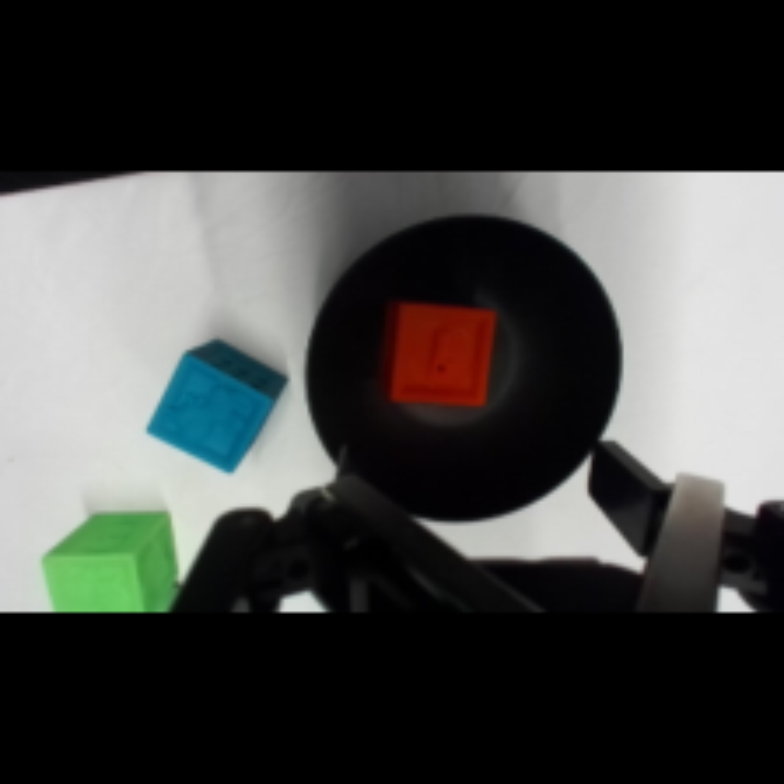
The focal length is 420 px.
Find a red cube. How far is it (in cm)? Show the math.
Location: (439, 355)
Endpoints: (432, 403), (442, 306)
Apparent size = sqrt((442 - 432)^2 + (403 - 306)^2) = 98 px
Real size ≈ 5.4 cm
Depth = focal length * real size / apparent size = 420 * 5.4 / 98 = 23.1 cm
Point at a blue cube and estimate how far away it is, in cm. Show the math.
Location: (215, 407)
Endpoints: (193, 452), (243, 352)
Apparent size = sqrt((243 - 193)^2 + (452 - 352)^2) = 112 px
Real size ≈ 7.0 cm
Depth = focal length * real size / apparent size = 420 * 7.0 / 112 = 26.2 cm
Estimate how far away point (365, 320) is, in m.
0.273
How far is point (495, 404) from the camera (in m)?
0.300
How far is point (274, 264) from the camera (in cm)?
27.3
